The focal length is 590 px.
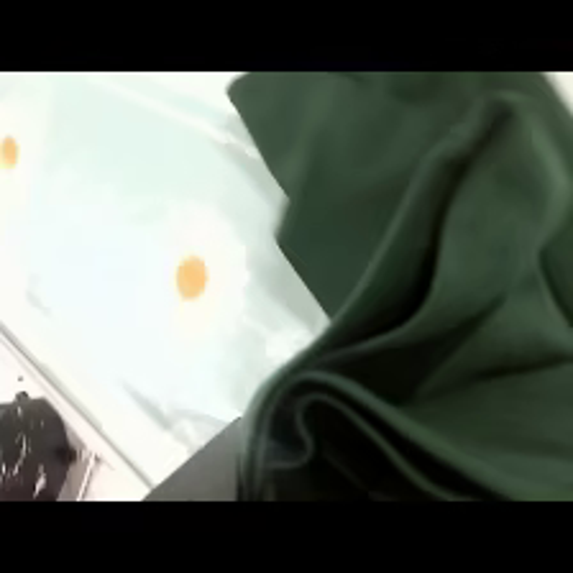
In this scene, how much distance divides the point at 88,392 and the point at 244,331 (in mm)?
216

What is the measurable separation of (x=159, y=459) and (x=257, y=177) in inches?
10.39

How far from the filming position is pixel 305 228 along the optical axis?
1.318ft

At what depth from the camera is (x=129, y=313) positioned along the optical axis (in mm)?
547

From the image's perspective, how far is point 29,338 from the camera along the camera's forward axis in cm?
65.2

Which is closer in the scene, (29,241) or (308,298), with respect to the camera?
(308,298)

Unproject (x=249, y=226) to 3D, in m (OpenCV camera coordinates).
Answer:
(0.000, -0.071, 0.449)

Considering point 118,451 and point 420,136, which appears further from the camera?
point 118,451

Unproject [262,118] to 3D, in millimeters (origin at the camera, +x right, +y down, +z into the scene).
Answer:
(10, -145, 427)

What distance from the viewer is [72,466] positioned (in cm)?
59.3

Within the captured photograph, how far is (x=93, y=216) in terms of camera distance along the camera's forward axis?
1.888 ft

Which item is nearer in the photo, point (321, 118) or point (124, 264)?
point (321, 118)

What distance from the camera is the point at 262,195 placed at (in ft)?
1.44

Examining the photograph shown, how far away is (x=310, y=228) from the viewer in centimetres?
39.9

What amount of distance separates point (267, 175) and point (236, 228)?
0.160ft

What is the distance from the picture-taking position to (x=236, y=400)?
466 mm

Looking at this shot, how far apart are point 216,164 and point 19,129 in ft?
0.99

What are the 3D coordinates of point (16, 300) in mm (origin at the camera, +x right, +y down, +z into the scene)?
(-264, -20, 669)

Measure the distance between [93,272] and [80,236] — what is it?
0.136ft

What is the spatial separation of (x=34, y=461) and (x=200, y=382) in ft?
0.67

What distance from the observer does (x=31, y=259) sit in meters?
0.65
